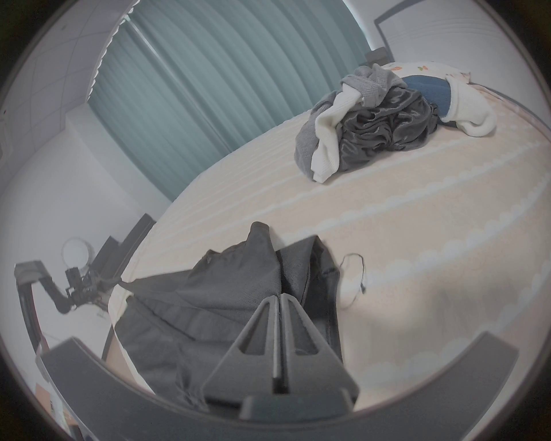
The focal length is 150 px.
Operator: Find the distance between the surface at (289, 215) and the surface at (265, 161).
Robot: Roughly 0.314 metres in a straight line.
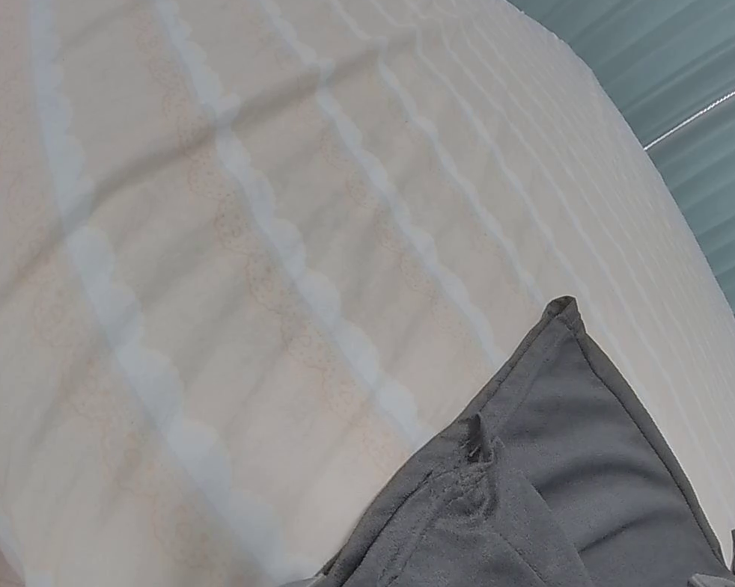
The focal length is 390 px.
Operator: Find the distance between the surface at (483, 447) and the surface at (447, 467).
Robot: Roughly 0.023 metres in a straight line.
